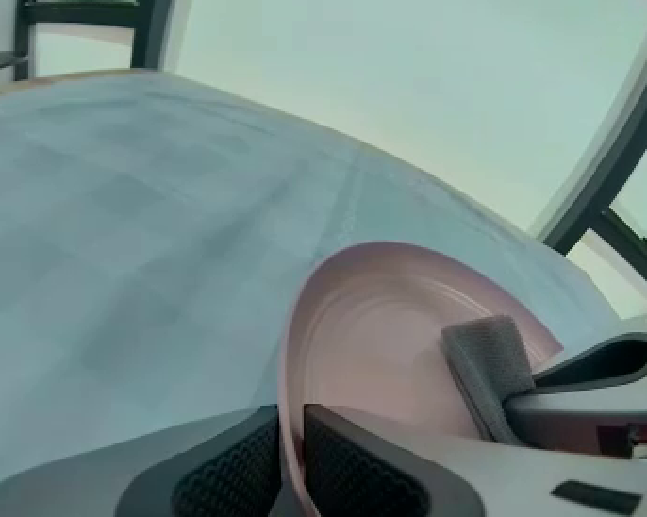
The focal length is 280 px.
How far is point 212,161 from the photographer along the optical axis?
278 millimetres

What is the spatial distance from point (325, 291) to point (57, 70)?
70.32 inches

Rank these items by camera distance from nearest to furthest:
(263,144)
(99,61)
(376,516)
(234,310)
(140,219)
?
(376,516) → (234,310) → (140,219) → (263,144) → (99,61)

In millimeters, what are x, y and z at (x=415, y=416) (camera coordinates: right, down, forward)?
(51, 83, 139)

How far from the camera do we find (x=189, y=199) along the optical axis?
20.9 cm

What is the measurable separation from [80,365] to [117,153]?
217 mm

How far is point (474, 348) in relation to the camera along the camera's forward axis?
16.1cm

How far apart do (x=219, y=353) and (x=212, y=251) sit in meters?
0.074

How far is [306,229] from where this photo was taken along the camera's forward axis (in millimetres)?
242

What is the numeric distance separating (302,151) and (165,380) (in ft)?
1.254

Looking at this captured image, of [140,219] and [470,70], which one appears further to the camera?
[470,70]

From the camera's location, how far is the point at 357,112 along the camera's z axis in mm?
887

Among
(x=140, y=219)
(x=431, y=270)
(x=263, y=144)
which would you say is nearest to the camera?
(x=140, y=219)

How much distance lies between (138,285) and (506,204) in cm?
112.6

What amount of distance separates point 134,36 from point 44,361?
1.244 meters

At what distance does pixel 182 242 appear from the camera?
0.170m

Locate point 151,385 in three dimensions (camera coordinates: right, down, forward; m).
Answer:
(-0.070, 0.053, 0.099)

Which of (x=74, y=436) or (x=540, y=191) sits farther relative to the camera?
(x=540, y=191)

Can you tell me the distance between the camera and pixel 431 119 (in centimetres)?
85.5

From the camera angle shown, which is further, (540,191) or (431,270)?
(540,191)

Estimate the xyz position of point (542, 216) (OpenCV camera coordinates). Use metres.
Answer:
(0.805, -0.157, 0.926)

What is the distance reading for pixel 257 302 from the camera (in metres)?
0.158

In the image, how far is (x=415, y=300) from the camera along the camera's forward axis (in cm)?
19.6
